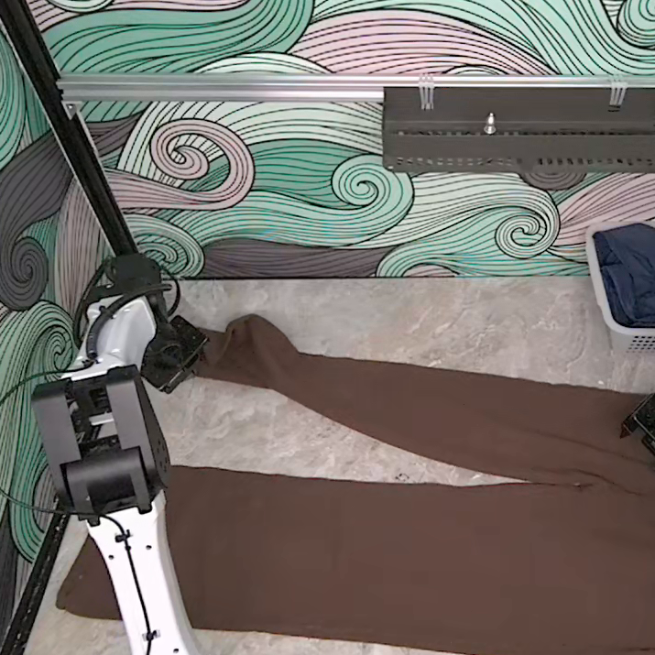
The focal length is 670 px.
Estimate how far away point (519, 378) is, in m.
1.111
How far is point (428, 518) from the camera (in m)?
0.943
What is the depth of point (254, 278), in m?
1.269
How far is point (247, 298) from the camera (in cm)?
123.0
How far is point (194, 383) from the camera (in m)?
1.088
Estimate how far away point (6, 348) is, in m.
0.899
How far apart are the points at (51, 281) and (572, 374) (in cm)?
83.3
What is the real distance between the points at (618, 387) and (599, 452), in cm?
14.6
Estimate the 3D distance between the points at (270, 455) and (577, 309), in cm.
59.6
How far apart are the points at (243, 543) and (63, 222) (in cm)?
57.8
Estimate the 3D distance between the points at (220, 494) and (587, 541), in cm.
52.7
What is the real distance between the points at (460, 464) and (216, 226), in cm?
60.9
